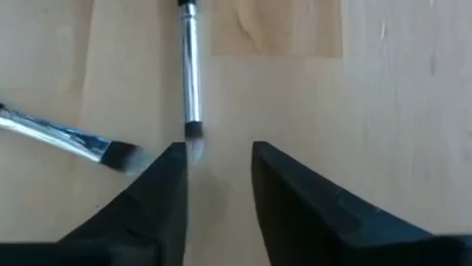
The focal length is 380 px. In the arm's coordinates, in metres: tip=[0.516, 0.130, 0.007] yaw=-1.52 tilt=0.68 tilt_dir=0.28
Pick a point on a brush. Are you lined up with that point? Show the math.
Brush: pixel (120, 156)
Going straight down, the gripper lands at: (230, 166)
Gap right in the picture ≈ -0.034 m
Gap up in the picture ≈ 0.003 m
Picture right, in the arm's axes = (cos(yaw), sin(yaw)) = (cos(-1.52), sin(-1.52)) = (0.051, -0.999)
Picture up, in the arm's axes = (-sin(yaw), cos(yaw)) = (0.999, 0.051)
Move = gap right · picture right + gap up · picture up = -0.034 · (0.051, -0.999) + 0.003 · (0.999, 0.051) = (0.001, 0.034) m
New position = tip + move = (0.516, 0.130) + (0.001, 0.034) = (0.517, 0.164) m
Length of the move = √(0.001² + 0.034²) = 0.034 m
Lined up (within 0.02 m)? 0.034 ≥ 0.02, so no
